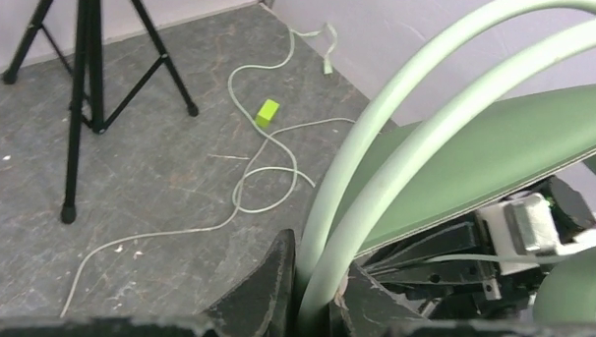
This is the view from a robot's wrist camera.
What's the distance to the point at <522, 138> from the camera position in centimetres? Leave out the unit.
10.4
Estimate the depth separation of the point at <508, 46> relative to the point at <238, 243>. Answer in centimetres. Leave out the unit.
10.8
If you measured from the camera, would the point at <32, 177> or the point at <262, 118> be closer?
point at <32, 177>
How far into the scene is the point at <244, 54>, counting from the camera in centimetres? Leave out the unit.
88.7
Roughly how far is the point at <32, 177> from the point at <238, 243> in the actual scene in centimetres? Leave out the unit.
29.2
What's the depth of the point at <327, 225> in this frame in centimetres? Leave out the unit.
10.0
